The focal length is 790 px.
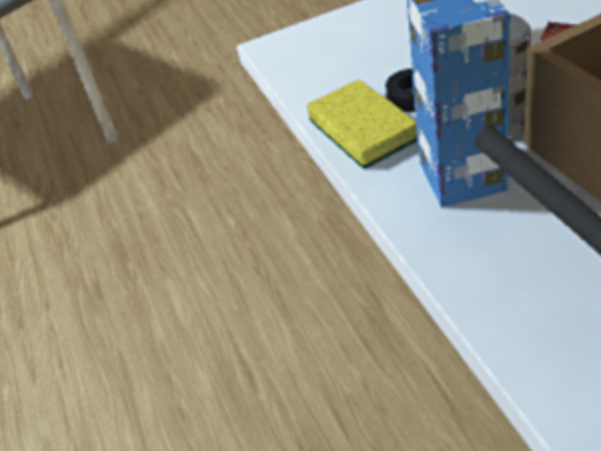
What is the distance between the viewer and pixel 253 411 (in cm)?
138.1

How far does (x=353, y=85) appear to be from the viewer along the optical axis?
2.922 feet

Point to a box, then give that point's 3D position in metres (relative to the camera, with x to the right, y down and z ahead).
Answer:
(459,85), at (0.138, -0.122, 0.666)

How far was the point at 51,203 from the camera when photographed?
6.113ft

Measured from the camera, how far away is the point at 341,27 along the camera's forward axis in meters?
1.03

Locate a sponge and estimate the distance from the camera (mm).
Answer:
(363,123), 839 mm

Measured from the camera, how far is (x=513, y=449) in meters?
1.25
